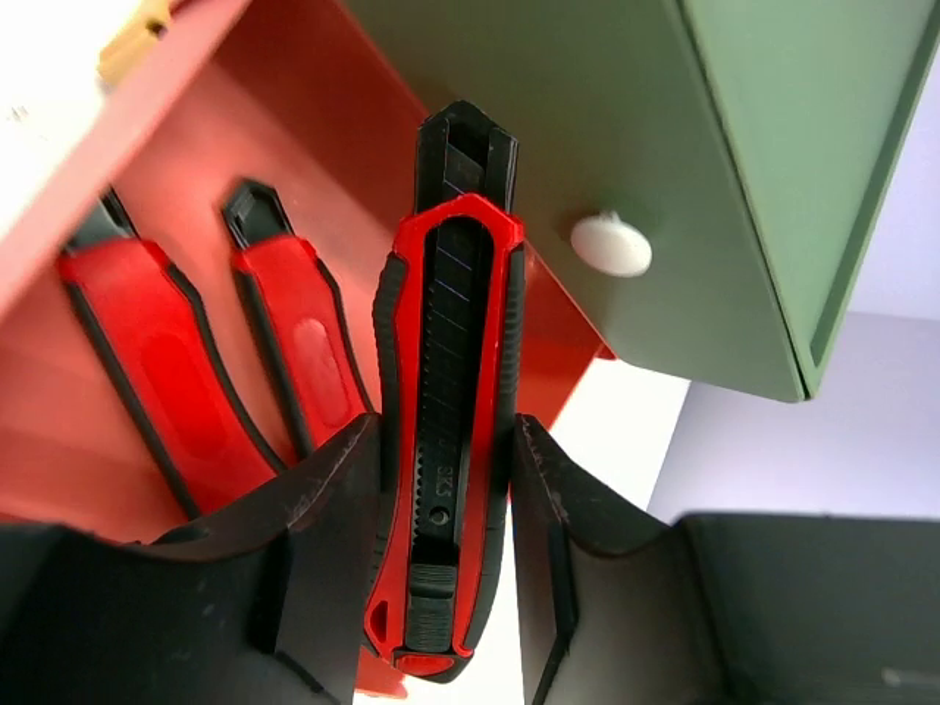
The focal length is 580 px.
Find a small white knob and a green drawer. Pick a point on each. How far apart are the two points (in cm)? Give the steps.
Small white knob: pixel (611, 246), depth ≈ 14.8 cm
Green drawer: pixel (739, 125), depth ≈ 11.5 cm
Gap in the image plane ≈ 2.5 cm
Depth gap = 14.8 − 11.5 = 3.3 cm
Straight-line distance = √(gap in the image plane² + depth gap²) = √(2.5² + 3.3²) = 4.1 cm
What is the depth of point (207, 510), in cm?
19.4
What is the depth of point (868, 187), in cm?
20.6
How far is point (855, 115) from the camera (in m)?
0.181
